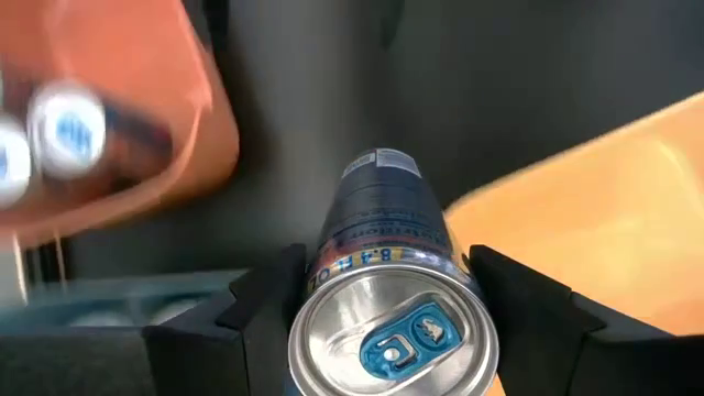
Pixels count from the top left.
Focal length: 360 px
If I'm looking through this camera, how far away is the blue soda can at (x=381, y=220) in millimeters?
Estimated at 90 millimeters.
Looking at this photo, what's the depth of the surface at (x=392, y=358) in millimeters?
Roughly 77 millimeters from the viewpoint.
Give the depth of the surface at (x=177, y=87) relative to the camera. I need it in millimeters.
Depth: 350 millimeters.
